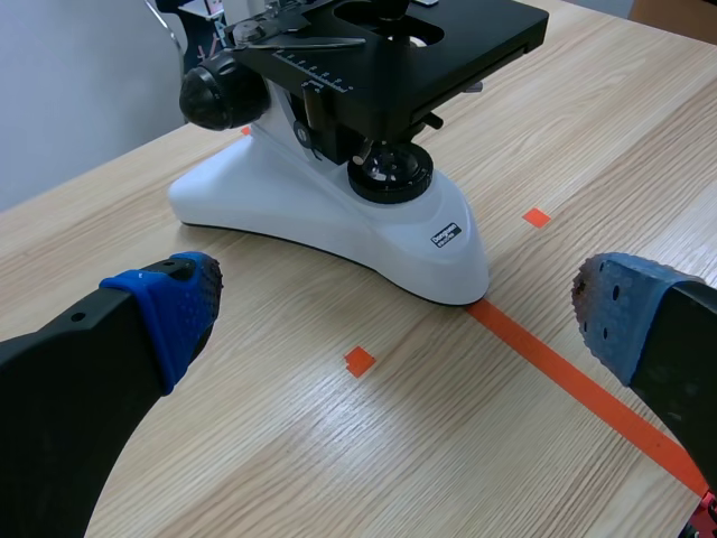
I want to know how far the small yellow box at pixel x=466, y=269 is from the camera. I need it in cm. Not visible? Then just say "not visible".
not visible
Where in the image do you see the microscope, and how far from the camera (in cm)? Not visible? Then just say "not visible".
x=337, y=167, 34.7 cm
